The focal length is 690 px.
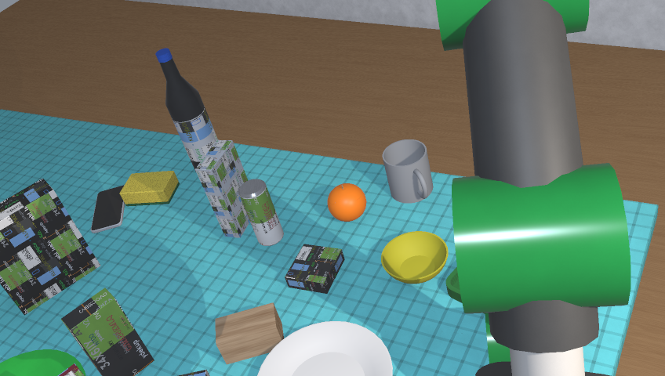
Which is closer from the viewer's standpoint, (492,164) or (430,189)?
(492,164)

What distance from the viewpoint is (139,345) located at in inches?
45.72

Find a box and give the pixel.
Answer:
[40, 247]

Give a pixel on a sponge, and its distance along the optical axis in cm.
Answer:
[150, 188], 153.1 cm

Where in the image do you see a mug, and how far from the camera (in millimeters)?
(408, 177), 1317 millimeters

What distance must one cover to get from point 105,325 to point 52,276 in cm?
33.0

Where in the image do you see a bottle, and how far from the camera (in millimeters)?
(187, 110), 1484 millimeters

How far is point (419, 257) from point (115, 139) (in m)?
0.956

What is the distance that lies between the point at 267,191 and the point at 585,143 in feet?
5.888

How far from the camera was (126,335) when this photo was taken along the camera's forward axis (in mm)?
1136

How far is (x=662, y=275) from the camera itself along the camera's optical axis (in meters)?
2.139

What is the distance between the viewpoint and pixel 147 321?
50.09 inches

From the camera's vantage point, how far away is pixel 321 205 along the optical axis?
1414 millimetres

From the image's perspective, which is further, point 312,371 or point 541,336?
point 312,371

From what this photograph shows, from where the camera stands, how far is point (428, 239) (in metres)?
1.232

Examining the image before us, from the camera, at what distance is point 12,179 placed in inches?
69.85

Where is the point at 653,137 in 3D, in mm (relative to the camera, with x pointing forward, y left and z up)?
(2634, -1219, 192)

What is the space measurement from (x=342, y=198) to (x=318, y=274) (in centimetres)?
16.6

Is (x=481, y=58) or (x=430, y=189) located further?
(x=430, y=189)

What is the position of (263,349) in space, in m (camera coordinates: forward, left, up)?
(1.145, 0.113, -0.267)

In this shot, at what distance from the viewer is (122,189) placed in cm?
155.1
